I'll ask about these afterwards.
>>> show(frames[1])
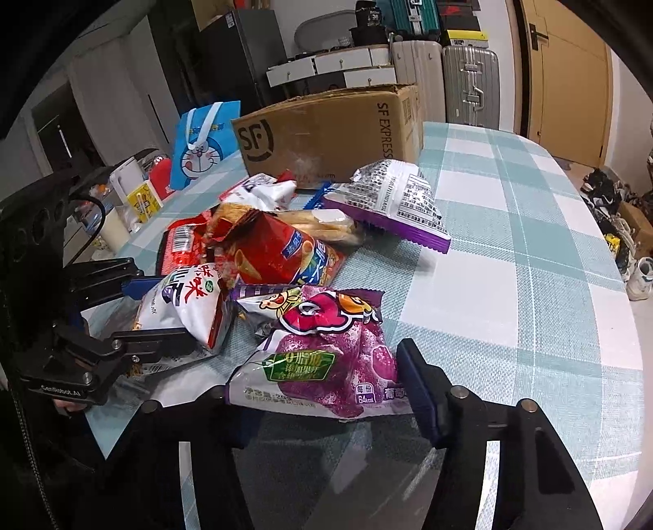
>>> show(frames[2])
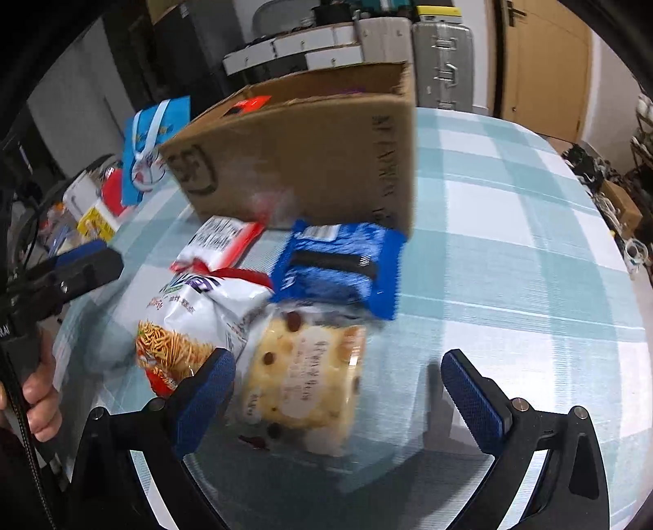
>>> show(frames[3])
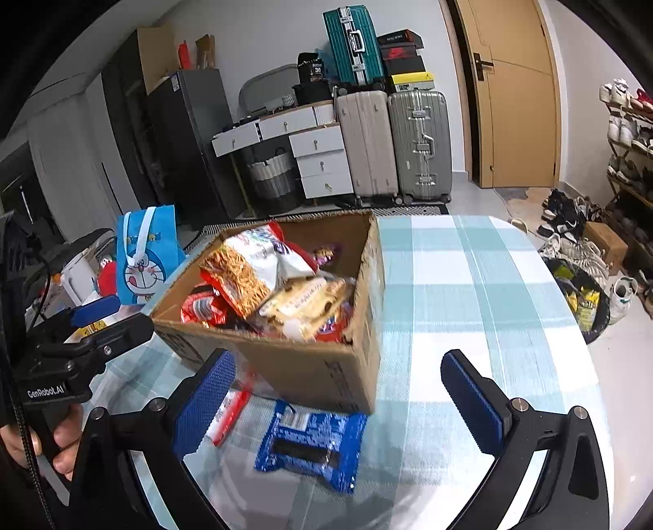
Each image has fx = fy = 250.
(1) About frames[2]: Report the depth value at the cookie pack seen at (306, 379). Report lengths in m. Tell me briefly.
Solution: Roughly 0.120 metres.
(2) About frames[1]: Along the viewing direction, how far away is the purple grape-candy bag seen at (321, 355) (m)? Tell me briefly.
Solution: Roughly 0.096 metres from the viewpoint.
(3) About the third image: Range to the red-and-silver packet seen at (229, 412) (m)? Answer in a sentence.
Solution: Its depth is about 0.203 metres.
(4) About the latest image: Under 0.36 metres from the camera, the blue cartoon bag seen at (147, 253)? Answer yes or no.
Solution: no
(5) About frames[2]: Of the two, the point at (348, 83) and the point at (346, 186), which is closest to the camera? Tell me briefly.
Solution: Should be the point at (346, 186).
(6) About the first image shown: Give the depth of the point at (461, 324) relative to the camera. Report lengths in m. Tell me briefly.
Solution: 0.146 metres, roughly.
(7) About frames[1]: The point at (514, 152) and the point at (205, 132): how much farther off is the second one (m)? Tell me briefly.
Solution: 0.226 metres, approximately.
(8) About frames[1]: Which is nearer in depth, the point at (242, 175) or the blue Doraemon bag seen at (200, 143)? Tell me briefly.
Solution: Closer: the point at (242, 175)
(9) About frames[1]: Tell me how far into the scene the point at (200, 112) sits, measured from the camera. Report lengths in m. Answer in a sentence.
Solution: It's roughly 0.526 metres from the lens.
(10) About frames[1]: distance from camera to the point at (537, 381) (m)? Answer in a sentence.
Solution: I'd say 0.106 metres.
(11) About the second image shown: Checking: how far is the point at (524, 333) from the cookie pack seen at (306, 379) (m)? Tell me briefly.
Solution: Roughly 0.137 metres.
